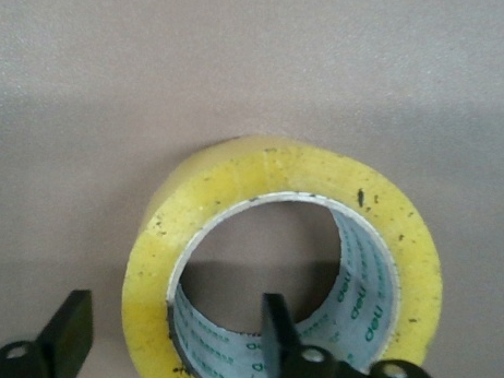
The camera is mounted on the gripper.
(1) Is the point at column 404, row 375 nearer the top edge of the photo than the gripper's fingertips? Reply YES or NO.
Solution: NO
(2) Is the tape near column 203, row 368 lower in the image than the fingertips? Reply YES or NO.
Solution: YES
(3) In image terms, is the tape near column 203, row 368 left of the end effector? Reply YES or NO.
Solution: NO
